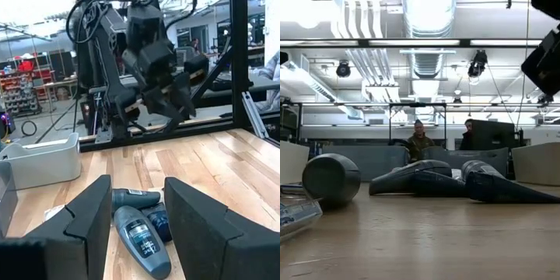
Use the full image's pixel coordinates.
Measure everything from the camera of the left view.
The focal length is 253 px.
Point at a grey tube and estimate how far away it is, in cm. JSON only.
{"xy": [140, 237], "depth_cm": 28.5}
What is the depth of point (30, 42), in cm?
385.6
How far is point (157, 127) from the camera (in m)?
0.613
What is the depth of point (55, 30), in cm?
381.9
